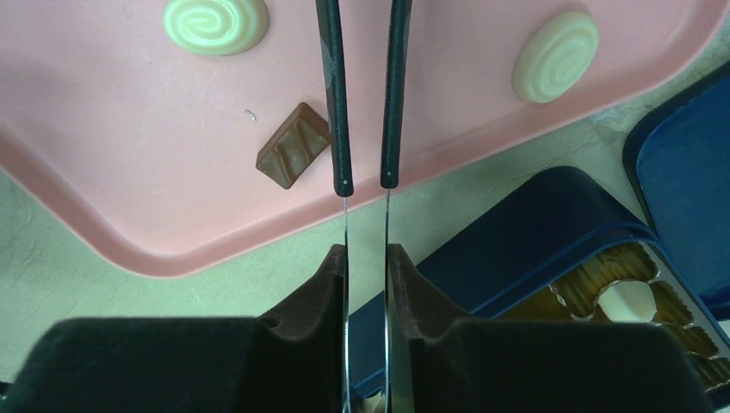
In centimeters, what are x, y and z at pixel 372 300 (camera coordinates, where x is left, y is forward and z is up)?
(0.0, 23.9, -5.6)

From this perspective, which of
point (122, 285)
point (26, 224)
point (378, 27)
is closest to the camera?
point (378, 27)

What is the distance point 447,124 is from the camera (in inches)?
6.93

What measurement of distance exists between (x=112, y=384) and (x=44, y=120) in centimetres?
19.0

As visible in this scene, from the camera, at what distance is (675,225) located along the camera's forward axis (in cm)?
22.0

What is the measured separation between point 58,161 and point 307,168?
117mm

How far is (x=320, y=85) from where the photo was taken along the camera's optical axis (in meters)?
0.16

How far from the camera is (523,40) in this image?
157 millimetres

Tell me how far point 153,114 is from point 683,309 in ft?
0.89

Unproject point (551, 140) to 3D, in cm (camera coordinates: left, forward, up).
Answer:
(-9.0, 18.7, 3.6)

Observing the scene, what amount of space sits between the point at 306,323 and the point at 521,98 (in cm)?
14.5

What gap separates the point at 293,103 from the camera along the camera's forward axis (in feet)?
0.55

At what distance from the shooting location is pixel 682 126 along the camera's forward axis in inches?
7.17

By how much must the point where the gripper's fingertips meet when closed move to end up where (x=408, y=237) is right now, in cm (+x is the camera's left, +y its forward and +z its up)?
(-2.3, 6.6, 0.1)

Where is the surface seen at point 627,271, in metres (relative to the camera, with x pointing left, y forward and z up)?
(-0.126, 0.182, -0.029)

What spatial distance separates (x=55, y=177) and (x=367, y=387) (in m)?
0.19

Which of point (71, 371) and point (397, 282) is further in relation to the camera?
point (397, 282)

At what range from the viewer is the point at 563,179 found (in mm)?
186

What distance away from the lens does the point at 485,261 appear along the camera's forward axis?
7.39 inches

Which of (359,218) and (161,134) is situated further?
(359,218)

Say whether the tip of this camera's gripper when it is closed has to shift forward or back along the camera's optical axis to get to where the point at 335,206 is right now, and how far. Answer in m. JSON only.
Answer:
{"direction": "forward", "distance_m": 0.039}

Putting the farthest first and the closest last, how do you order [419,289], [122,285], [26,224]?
[122,285] → [26,224] → [419,289]

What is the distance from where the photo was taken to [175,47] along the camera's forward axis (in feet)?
0.49

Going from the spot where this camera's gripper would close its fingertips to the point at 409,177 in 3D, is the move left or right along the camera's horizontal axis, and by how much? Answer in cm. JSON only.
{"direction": "right", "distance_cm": 2.0}

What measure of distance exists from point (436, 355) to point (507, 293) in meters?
0.13

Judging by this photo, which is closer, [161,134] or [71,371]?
[71,371]

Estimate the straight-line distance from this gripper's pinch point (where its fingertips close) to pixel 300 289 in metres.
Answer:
0.06
